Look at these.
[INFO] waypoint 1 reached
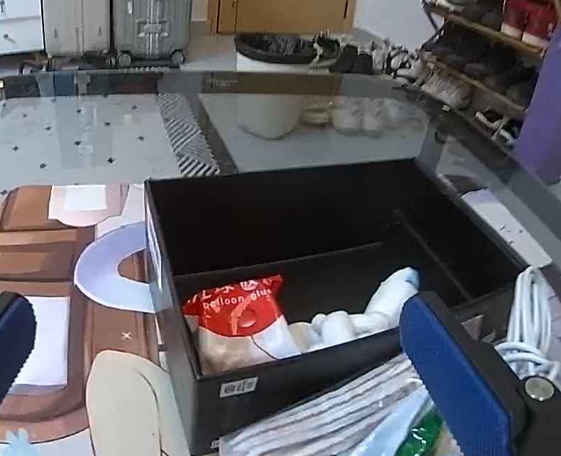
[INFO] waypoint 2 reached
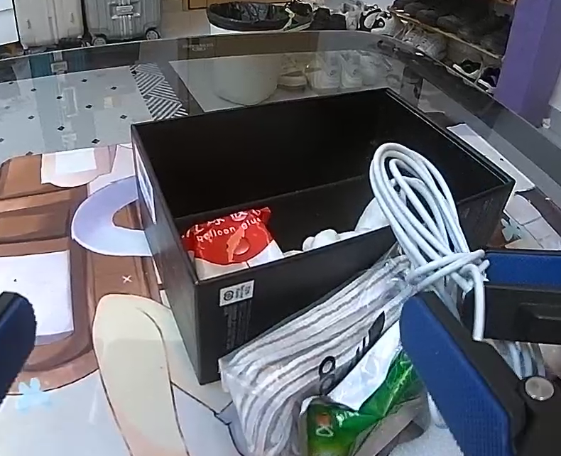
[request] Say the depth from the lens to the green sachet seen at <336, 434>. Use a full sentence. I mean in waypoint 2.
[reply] The estimated depth of the green sachet seen at <336, 434> from the camera is 0.131 m.
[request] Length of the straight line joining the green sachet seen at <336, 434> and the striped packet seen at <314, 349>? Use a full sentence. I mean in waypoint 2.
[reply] The 3D distance between the green sachet seen at <336, 434> and the striped packet seen at <314, 349> comes to 0.032 m.
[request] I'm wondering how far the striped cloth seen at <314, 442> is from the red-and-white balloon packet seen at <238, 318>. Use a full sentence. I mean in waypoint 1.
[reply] The red-and-white balloon packet seen at <238, 318> and the striped cloth seen at <314, 442> sit about 0.089 m from each other.
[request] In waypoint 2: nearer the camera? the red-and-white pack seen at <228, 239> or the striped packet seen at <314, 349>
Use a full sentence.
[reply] Checking the red-and-white pack seen at <228, 239> against the striped packet seen at <314, 349>, the one with less depth is the striped packet.
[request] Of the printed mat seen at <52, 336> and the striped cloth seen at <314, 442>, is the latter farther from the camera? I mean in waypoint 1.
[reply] nope
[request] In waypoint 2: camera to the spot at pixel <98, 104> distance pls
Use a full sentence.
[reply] The spot at pixel <98, 104> lies at roughly 0.401 m from the camera.
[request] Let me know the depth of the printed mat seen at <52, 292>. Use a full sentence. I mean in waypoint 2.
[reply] The distance from the camera to the printed mat seen at <52, 292> is 0.218 m.
